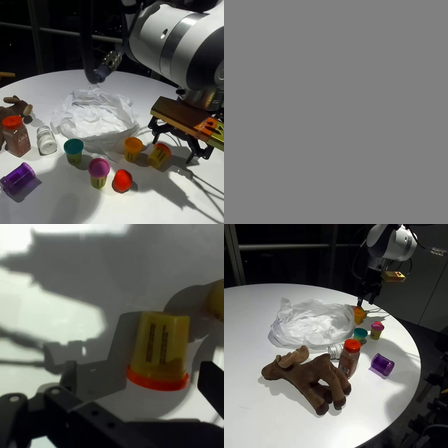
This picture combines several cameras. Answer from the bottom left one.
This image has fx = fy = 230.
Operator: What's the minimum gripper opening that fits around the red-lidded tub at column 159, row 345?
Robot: 3.9 centimeters
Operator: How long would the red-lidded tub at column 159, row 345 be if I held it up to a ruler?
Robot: 5.8 centimeters
